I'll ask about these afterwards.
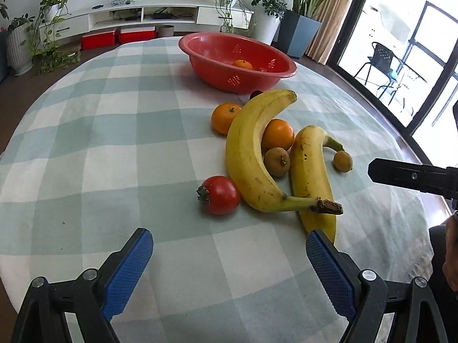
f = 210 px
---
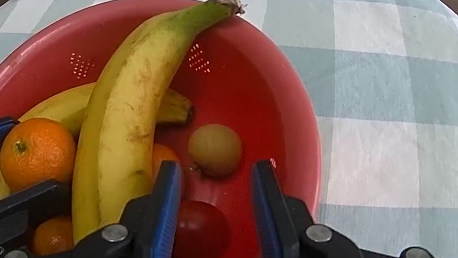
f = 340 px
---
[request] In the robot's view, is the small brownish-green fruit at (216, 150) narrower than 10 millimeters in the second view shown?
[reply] no
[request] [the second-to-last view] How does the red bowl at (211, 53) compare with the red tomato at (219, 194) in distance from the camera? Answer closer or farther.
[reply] farther
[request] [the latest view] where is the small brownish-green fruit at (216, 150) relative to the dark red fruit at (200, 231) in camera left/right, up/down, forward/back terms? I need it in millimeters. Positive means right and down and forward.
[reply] 7, -31, 27
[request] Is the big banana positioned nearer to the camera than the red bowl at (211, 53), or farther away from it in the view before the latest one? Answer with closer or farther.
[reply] closer
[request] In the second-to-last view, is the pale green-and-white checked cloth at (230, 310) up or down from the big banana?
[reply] down
